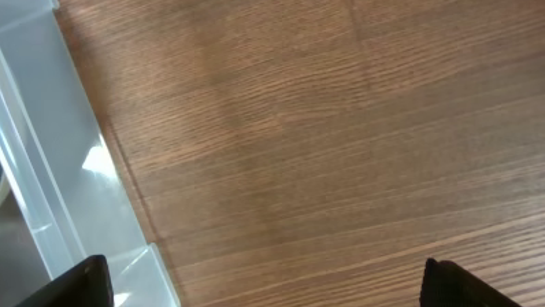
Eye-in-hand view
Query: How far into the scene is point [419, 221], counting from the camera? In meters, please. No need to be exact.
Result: It's 0.35 meters away.
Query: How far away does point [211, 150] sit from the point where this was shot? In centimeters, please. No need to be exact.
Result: 35 centimeters.
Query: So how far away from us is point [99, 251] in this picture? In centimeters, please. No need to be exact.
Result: Close to 29 centimeters.
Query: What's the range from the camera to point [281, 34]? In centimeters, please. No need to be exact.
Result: The depth is 33 centimeters.
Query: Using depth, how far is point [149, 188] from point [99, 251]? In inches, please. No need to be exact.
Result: 3 inches or so.
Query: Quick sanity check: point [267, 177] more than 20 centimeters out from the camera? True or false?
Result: true
